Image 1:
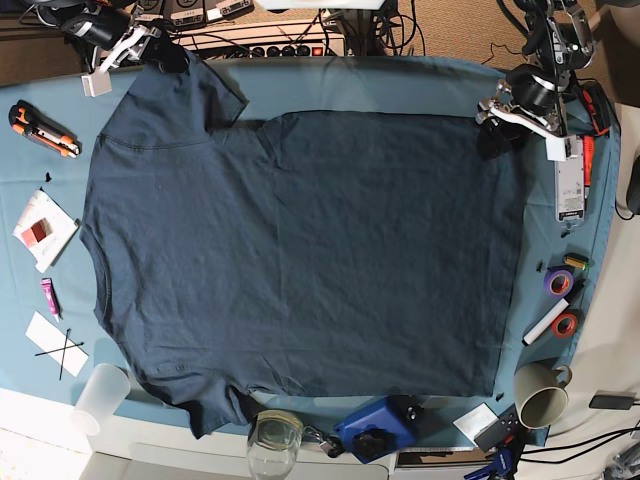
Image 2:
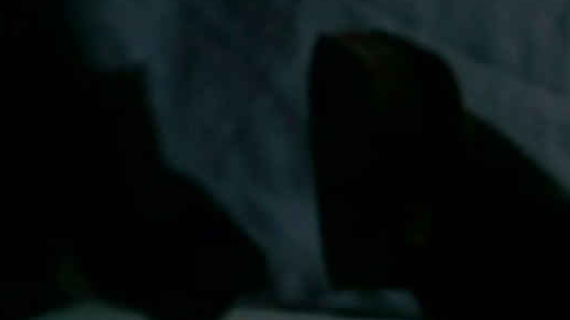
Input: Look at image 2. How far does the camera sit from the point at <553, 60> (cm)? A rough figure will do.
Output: 20 centimetres
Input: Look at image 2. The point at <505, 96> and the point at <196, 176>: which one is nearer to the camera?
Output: The point at <196, 176>
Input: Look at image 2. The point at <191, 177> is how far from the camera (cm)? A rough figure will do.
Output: 13 centimetres
